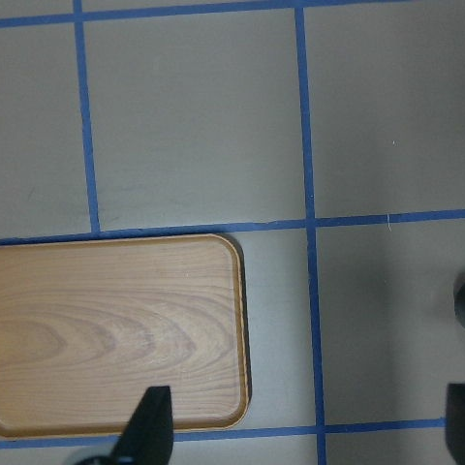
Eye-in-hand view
- Relative to my fingertips, how far to the side is the wooden tray at x=81, y=325?
- 23 cm to the left
